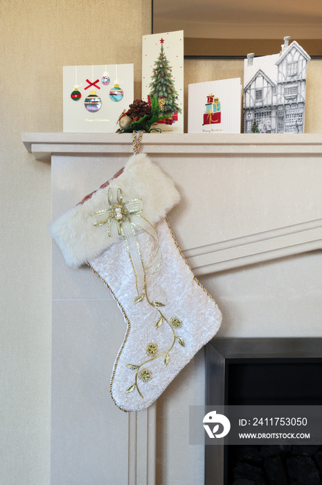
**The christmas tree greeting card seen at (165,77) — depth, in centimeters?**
131.9 cm from the camera.

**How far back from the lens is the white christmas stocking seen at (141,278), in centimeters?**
It's roughly 122.1 cm from the lens.

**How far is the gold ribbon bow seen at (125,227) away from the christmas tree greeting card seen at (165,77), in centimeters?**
Around 34.2 cm.

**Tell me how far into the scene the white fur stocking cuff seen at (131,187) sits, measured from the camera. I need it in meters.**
Roughly 1.216 m from the viewpoint.

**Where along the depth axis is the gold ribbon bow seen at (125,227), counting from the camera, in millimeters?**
About 1217 mm from the camera.

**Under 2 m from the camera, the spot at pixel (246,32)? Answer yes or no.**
yes

